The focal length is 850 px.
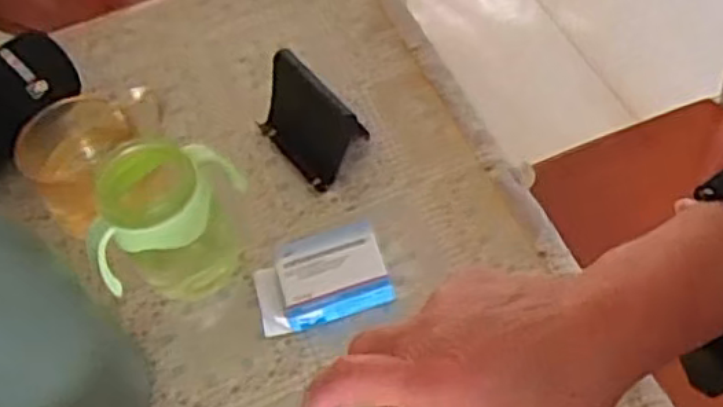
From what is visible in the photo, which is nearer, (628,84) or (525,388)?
(525,388)

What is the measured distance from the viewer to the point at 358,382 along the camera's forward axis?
0.357 m

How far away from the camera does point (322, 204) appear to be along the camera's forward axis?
27.21 inches

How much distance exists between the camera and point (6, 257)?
1.649 feet

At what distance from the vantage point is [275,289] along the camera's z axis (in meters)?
0.640

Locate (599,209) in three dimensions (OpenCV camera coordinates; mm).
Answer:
(293, 7, 1019)

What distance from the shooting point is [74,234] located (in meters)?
0.677

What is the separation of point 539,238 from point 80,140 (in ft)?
1.225

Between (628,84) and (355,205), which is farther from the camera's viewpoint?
(628,84)

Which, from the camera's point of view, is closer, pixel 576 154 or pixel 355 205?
pixel 355 205

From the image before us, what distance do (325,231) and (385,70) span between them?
185mm

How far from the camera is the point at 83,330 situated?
53.9 cm

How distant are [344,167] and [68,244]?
223 mm

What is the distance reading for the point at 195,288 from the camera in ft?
2.188

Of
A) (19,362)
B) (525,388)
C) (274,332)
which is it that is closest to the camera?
(525,388)

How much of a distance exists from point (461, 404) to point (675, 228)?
0.122 m

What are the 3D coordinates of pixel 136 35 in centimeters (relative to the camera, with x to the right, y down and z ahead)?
(-21.1, -15.9, 84.0)

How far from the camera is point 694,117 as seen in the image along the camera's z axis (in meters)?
1.082

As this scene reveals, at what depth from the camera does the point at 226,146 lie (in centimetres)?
74.6

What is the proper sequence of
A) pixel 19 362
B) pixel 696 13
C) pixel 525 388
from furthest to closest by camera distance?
pixel 696 13 → pixel 19 362 → pixel 525 388

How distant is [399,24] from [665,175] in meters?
0.433

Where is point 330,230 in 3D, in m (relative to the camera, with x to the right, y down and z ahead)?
(-0.023, 0.021, 0.651)

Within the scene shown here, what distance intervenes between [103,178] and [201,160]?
6.4 centimetres
